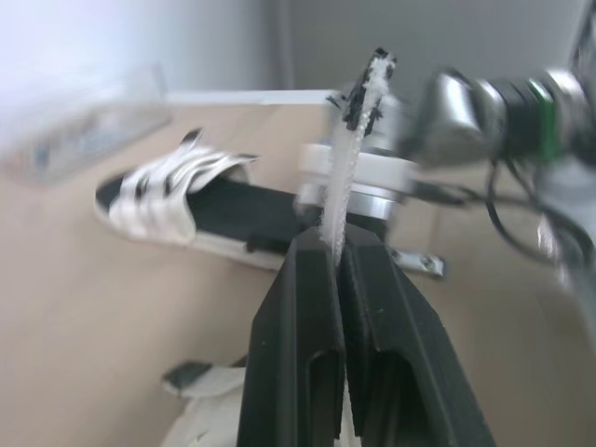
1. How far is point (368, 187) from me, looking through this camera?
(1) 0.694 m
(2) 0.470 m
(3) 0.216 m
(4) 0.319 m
(3) 0.216 m
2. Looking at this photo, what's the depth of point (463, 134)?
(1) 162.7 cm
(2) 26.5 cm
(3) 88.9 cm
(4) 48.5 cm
(2) 26.5 cm
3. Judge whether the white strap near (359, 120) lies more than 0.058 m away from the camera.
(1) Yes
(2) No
(1) Yes
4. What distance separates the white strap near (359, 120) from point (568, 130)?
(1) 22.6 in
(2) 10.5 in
(2) 10.5 in
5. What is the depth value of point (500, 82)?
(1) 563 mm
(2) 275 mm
(2) 275 mm
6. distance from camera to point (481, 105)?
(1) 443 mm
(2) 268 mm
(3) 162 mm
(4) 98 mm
(2) 268 mm
